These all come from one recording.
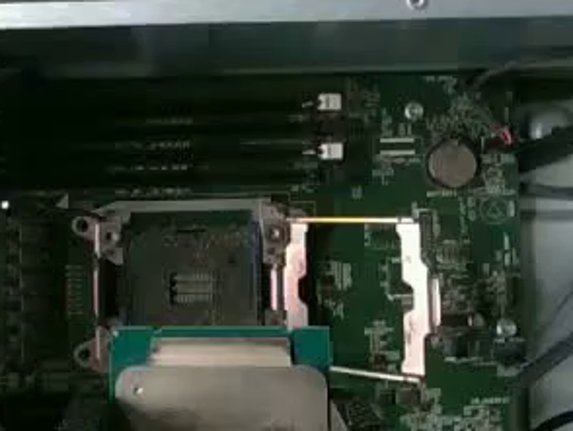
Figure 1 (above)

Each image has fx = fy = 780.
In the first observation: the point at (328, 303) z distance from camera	346 millimetres
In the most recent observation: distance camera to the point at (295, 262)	335 millimetres
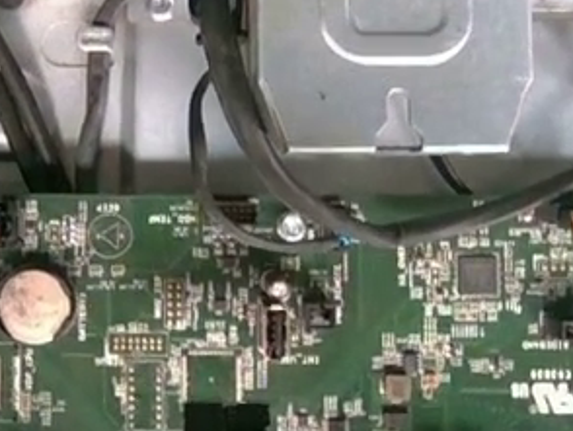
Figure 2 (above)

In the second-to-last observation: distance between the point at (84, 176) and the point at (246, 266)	80 millimetres
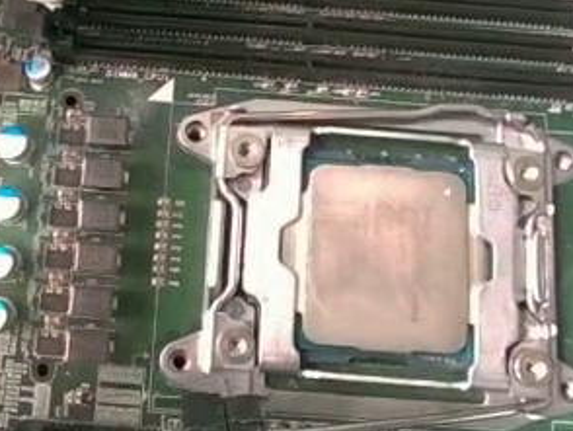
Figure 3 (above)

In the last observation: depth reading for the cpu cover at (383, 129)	198 millimetres
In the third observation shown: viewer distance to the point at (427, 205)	193 millimetres
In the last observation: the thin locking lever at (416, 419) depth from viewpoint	191 millimetres
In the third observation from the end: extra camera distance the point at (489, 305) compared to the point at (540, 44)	58 millimetres
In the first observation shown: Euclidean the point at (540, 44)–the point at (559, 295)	127 millimetres
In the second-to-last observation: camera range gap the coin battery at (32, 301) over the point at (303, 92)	69 millimetres
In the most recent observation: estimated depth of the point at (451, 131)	202 millimetres
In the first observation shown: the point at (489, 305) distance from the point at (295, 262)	88 millimetres
